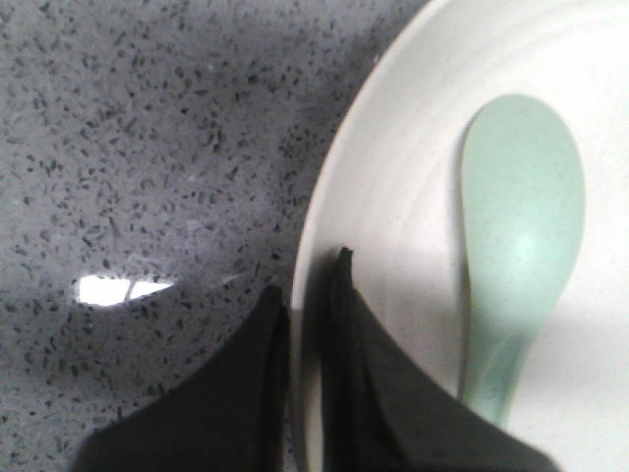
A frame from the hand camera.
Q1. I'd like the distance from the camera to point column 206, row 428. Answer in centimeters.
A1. Depth: 6.2 centimeters.

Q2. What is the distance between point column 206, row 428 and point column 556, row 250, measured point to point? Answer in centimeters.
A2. approx 12.6 centimeters

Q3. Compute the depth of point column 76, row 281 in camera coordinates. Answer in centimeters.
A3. 13.1 centimeters.

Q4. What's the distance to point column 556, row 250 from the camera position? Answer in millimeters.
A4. Roughly 150 millimeters from the viewpoint.

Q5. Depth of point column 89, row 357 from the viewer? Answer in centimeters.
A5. The depth is 13.1 centimeters.

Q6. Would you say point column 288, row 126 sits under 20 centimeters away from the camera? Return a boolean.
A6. True

